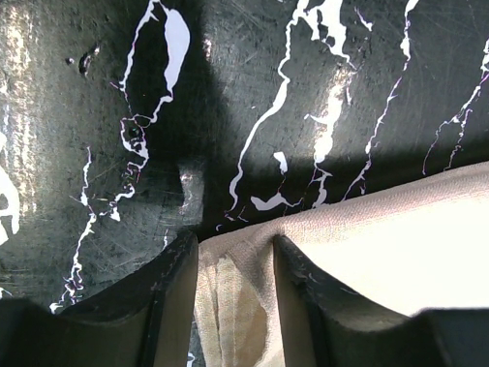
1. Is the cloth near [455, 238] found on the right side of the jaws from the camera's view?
Yes.
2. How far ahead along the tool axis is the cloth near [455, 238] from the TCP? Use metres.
I'd say 0.028 m.
